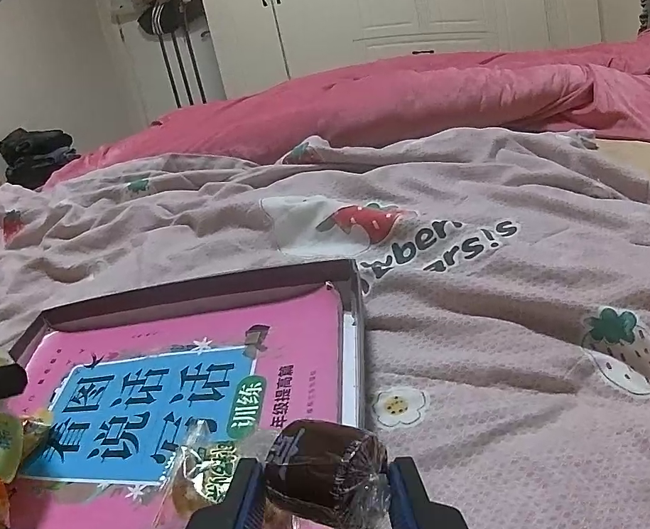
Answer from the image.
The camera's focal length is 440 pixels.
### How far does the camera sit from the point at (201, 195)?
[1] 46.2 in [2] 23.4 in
2

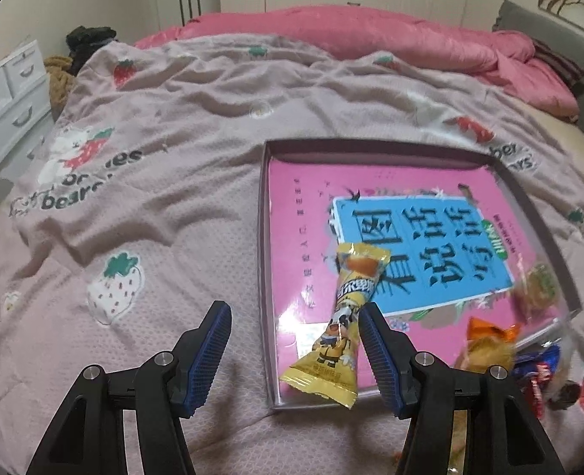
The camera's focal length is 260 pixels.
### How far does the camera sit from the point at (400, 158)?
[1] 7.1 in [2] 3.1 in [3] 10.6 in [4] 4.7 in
3

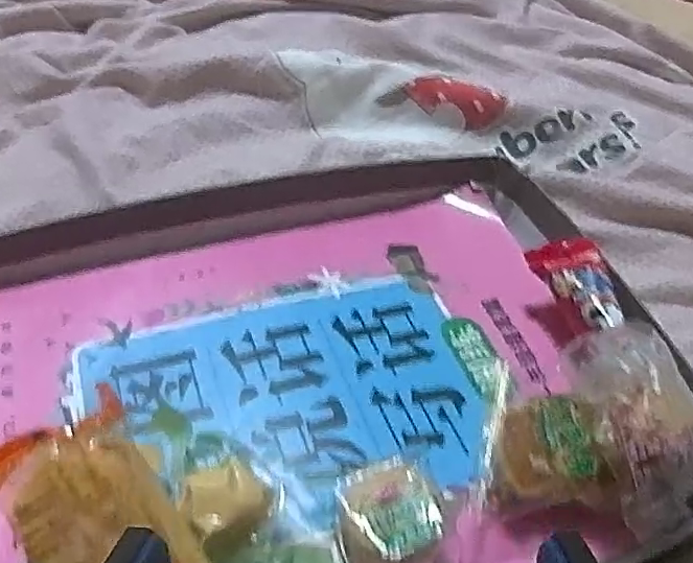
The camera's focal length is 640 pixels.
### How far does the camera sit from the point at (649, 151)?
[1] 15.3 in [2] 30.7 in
1

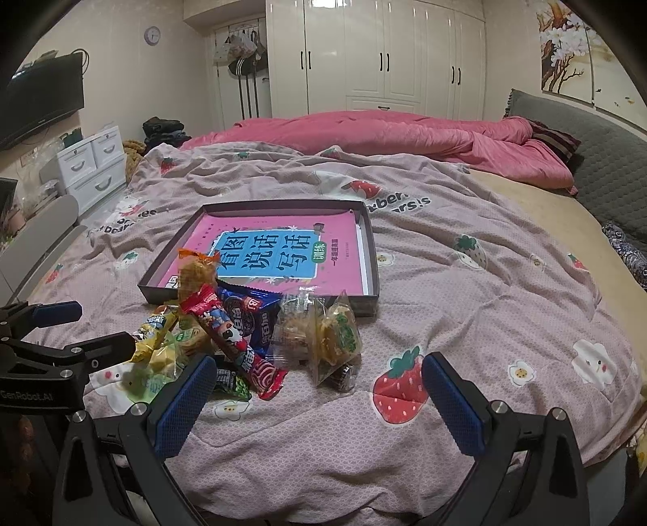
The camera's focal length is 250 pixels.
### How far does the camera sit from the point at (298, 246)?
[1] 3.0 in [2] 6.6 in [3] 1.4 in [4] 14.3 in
4

